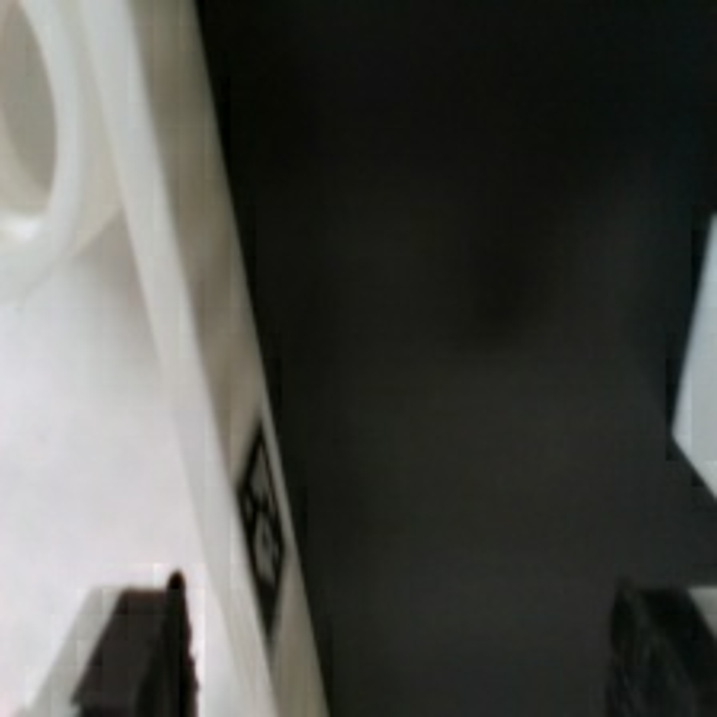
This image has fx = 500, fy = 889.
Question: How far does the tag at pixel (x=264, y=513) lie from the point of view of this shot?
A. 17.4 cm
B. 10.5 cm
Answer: B. 10.5 cm

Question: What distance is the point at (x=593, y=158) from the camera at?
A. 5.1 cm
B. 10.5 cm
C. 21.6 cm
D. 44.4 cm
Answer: B. 10.5 cm

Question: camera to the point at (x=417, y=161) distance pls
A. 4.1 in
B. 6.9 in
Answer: A. 4.1 in

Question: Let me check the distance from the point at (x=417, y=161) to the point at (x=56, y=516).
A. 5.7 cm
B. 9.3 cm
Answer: B. 9.3 cm

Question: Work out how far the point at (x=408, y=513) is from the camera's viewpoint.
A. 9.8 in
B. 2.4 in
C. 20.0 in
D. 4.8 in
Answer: D. 4.8 in

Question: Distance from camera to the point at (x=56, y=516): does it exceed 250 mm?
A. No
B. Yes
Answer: A. No

